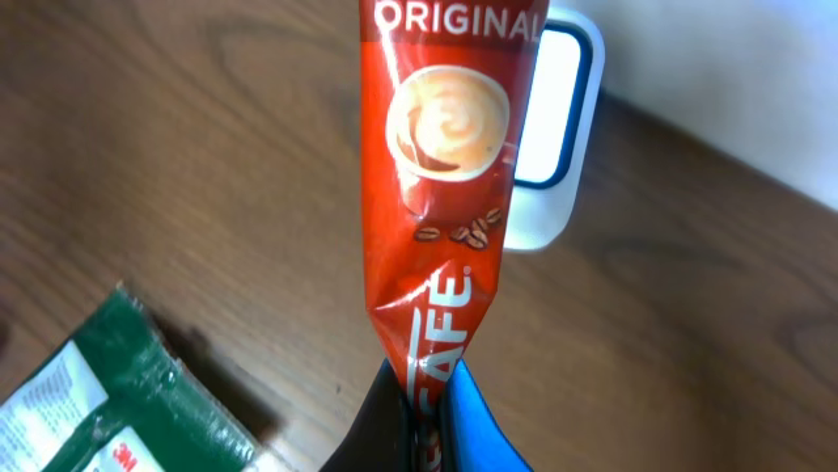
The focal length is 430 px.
Question: Which side would I find the package located at [111, 412] on relative to my fingers, left or right?
Answer: Should be left.

Question: What advance is still needed to bring the fingertips level with the package located at [111, 412], in millimeters?
Answer: Looks like 106 mm.

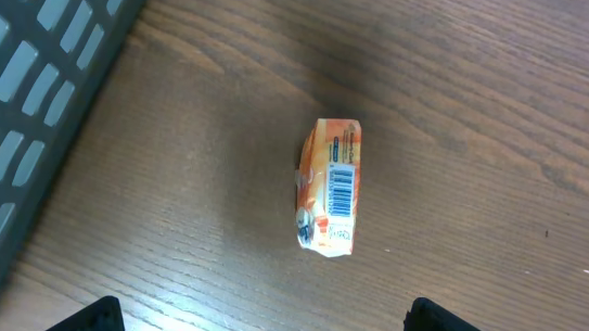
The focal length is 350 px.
Question: Which side would I find the orange packet on relative to my fingers, left or right?
Answer: Should be right.

Question: What advance is still needed to bring the fingertips level with the orange packet, in millimeters?
Answer: Looks like 108 mm.

